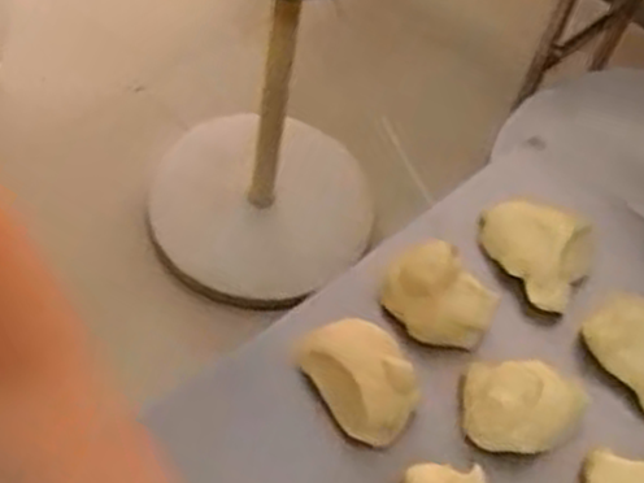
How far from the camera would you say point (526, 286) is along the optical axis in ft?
2.10

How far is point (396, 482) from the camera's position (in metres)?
0.58

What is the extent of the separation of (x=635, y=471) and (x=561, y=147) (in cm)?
60.4

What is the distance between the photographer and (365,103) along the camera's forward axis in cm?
166.6

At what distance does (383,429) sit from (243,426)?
0.09 m

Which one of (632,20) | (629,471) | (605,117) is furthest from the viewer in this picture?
(632,20)

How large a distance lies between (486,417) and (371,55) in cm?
128.8

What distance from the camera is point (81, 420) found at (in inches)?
15.38

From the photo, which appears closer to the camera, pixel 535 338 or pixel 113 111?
pixel 535 338

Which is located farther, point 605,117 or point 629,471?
point 605,117

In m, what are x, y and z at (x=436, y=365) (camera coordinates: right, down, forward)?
(0.067, 0.072, 0.619)

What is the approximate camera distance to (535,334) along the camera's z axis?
2.140 ft

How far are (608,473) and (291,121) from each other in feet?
3.99

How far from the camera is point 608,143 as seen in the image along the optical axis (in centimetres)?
111.8

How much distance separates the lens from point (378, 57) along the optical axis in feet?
5.79

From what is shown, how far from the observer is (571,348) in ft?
2.13

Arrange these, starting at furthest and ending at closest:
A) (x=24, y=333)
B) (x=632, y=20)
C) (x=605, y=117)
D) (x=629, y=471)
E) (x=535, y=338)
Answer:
(x=632, y=20) > (x=605, y=117) > (x=535, y=338) > (x=629, y=471) > (x=24, y=333)

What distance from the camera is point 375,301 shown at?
2.048 feet

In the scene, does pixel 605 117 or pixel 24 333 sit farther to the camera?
pixel 605 117

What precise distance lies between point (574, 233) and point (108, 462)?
37.3 cm

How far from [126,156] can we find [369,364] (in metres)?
1.21

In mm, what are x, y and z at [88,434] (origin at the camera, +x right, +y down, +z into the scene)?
(-90, 73, 391)

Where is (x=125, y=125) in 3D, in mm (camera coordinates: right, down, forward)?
(-348, -205, 1737)
